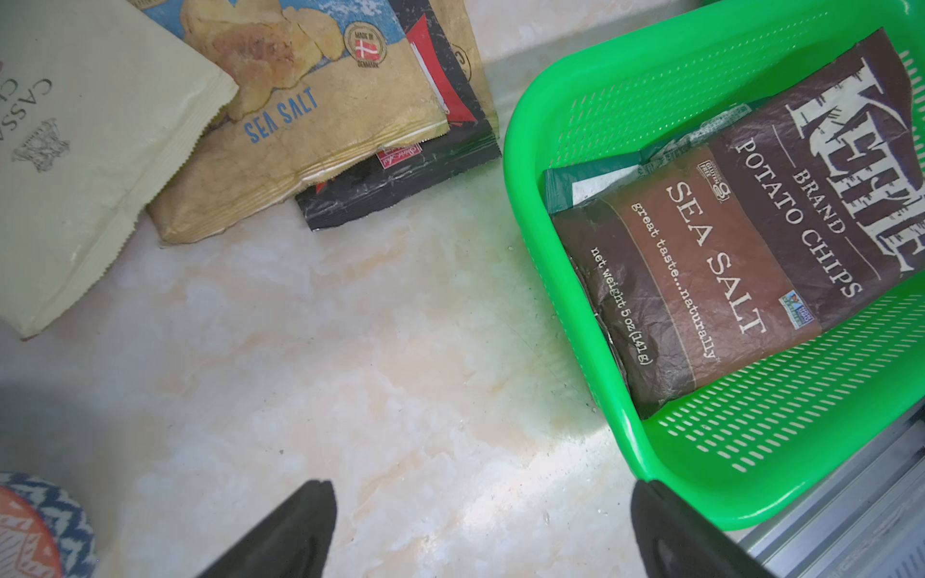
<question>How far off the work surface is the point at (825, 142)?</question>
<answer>It's 0.077m up.</answer>
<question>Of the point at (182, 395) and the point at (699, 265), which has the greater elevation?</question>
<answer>It's the point at (699, 265).</answer>
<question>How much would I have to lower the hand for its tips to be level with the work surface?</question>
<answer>The drop is 0.151m.</answer>
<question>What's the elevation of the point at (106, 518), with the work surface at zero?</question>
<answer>Its height is 0.000m.</answer>
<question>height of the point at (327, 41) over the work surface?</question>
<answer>Its height is 0.033m.</answer>
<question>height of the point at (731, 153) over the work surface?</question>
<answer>Its height is 0.055m.</answer>
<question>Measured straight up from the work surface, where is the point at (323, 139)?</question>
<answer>It's 0.026m up.</answer>
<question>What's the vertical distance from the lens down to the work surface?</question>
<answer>The camera is at 0.249m.</answer>
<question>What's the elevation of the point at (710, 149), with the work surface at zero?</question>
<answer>It's 0.049m up.</answer>
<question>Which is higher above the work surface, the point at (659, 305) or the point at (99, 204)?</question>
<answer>The point at (659, 305) is higher.</answer>
